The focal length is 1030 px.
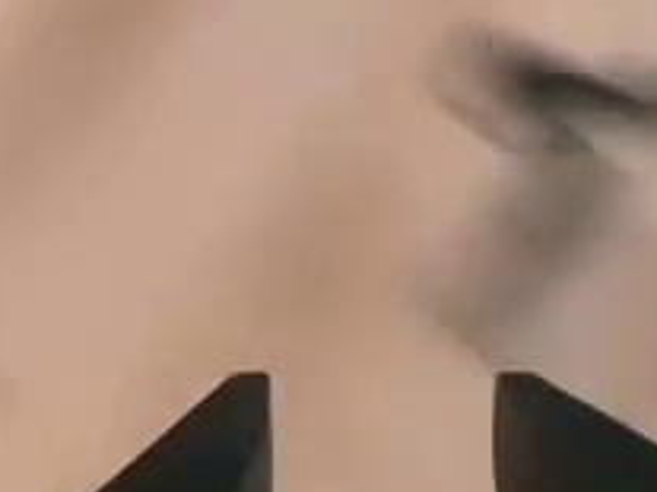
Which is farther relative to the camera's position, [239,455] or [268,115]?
[268,115]

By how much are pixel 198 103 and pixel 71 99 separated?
1.97 inches

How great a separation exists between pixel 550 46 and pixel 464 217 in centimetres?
10.9

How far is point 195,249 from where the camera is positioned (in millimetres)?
369

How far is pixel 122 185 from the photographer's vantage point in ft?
1.254

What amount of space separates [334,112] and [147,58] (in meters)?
0.081

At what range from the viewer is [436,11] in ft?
1.511

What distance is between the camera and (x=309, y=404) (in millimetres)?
338

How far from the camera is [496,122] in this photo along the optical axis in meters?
0.423

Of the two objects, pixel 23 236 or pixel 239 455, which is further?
pixel 23 236

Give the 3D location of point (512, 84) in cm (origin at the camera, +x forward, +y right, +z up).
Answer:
(43.8, 7.7, 6.8)

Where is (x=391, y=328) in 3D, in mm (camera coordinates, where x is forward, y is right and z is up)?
(360, 22, -29)

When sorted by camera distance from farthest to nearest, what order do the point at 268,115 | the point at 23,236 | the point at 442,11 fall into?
the point at 442,11
the point at 268,115
the point at 23,236

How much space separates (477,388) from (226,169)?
4.94 inches

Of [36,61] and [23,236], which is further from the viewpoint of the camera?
[36,61]

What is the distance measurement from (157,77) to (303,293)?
0.385 ft

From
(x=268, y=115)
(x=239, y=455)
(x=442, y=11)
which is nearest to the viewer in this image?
(x=239, y=455)

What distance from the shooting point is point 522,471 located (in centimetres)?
9.6

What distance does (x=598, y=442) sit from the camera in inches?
3.42

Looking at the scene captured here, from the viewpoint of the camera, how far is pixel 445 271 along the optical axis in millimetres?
376

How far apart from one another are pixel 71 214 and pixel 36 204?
0.045 ft

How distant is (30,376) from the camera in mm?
333

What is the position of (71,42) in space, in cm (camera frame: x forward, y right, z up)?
(42.3, -10.7, 8.4)
